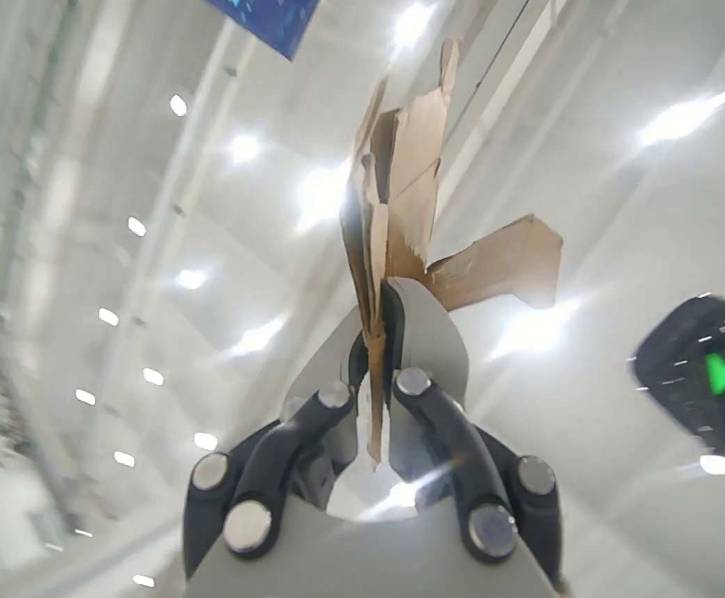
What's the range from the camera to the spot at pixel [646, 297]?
Roughly 5.1m
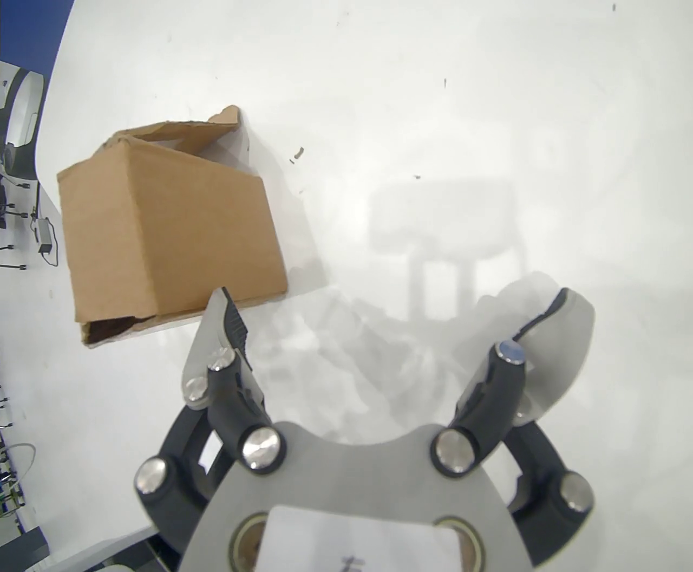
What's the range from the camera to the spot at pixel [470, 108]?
Roughly 0.1m
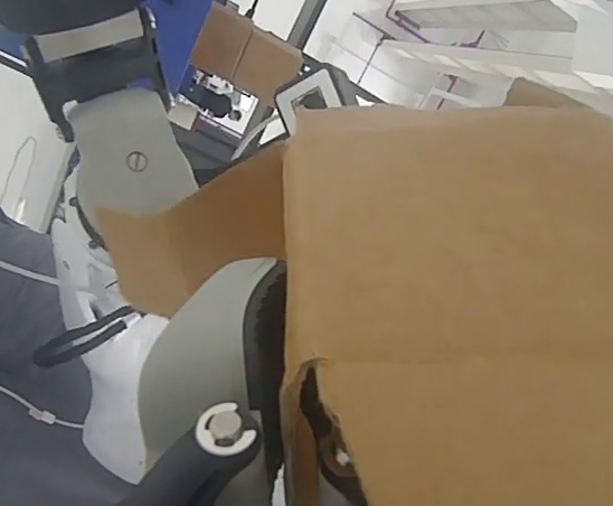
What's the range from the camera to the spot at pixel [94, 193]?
Roughly 0.2m
